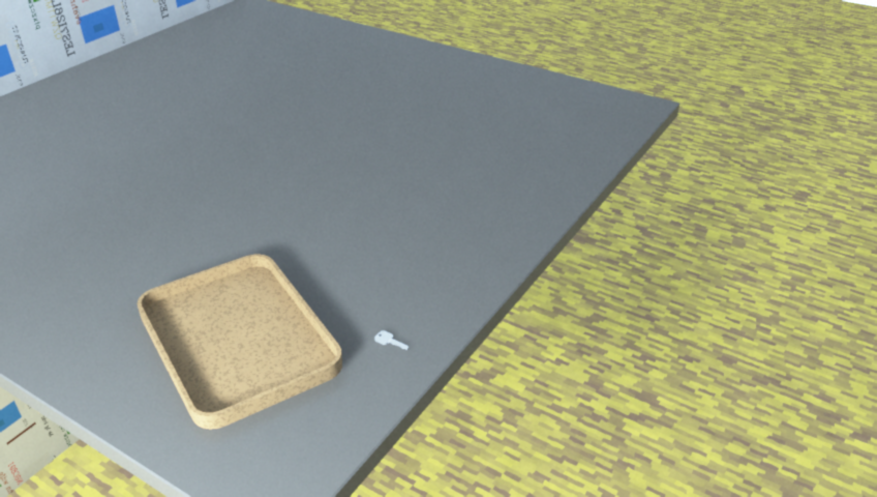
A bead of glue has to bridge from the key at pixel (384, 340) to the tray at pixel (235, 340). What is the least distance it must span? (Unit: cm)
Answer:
~4.9 centimetres.
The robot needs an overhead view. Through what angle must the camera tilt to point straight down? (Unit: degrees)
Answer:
~53°.
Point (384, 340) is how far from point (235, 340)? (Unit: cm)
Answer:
~18.2 centimetres.
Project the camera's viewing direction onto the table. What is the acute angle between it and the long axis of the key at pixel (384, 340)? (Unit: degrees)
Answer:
~57°.
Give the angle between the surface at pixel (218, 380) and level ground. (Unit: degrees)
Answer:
~0°.
